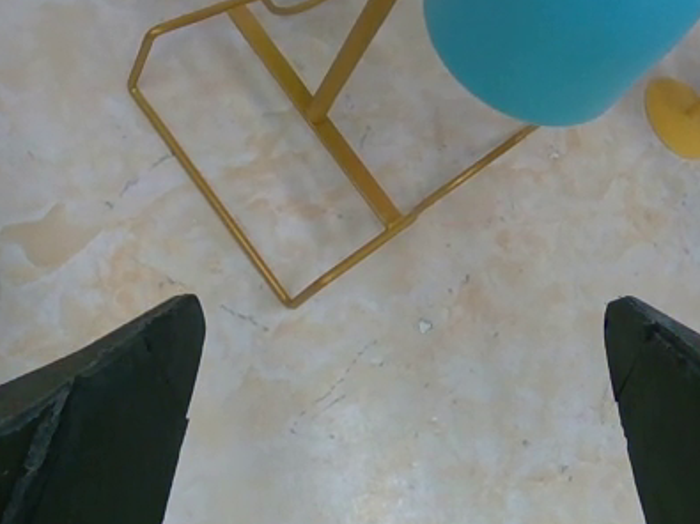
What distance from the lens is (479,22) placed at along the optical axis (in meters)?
0.21

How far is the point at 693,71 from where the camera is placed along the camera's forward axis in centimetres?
57.1

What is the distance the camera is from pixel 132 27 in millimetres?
392

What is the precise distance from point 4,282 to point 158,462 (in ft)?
0.78

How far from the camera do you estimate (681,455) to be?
107 millimetres

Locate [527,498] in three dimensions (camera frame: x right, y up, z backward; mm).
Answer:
(100, -133, -389)

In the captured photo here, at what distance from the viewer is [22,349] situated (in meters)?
0.32

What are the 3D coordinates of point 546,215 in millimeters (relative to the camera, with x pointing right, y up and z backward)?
(133, 32, -460)

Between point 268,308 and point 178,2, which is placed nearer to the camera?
point 268,308

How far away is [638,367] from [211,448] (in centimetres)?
25.3

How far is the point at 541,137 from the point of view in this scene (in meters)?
0.48

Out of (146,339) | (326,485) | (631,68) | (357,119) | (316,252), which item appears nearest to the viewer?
(146,339)

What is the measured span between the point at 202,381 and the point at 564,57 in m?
0.23

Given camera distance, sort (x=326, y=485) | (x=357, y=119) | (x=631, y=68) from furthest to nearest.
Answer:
1. (x=357, y=119)
2. (x=326, y=485)
3. (x=631, y=68)

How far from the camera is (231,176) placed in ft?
1.26

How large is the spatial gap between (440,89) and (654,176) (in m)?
0.19

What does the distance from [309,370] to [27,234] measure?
0.15 metres

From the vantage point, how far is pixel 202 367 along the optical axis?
0.35 m

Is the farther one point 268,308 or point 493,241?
point 493,241

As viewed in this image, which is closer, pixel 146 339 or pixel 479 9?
pixel 146 339

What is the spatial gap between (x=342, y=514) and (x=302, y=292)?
0.11 metres

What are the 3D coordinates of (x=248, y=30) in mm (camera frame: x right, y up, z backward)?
(-53, 122, -363)

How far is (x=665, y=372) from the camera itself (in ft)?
0.37
